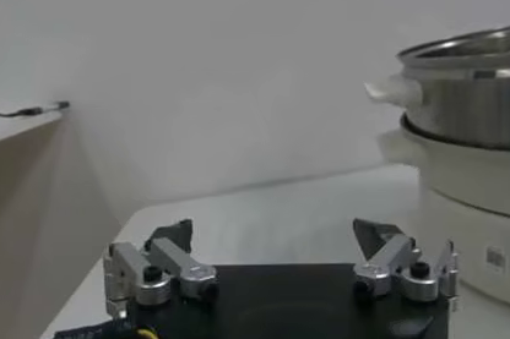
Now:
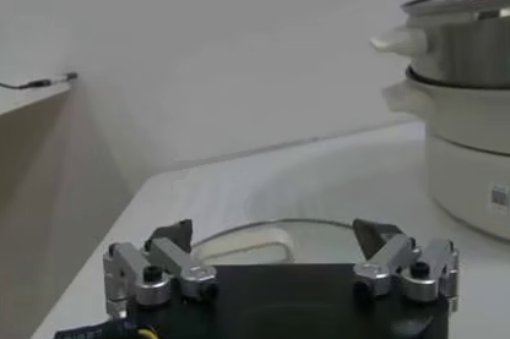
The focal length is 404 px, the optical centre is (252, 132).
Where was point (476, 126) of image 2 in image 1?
[471, 183]
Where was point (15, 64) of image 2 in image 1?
[7, 91]
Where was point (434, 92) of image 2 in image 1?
[429, 145]
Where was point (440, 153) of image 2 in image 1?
[434, 206]
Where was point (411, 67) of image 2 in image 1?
[406, 116]
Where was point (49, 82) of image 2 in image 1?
[40, 111]
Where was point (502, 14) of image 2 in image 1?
[497, 75]
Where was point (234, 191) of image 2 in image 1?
[224, 231]
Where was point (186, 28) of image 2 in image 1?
[182, 63]
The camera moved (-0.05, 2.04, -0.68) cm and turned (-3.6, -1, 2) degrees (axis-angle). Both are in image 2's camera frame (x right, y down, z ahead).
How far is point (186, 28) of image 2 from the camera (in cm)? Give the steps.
Match in image 1: (182, 63)
Lens distortion: small
With the camera's turn undone = (182, 63) rotated by (3.6, 1, -2) degrees = (186, 39)
Disparity in y = 39 - 28 = 11 px
Pixels from centre = 39 - 132 = -93 px
Depth = (focal length * move down - pixels from centre * move ahead) / disparity = (404 * 2.04 - (-93) * (-0.68)) / 11 = (824.16 - 63.24) / 11 = 760.92 / 11 = 69.2 cm
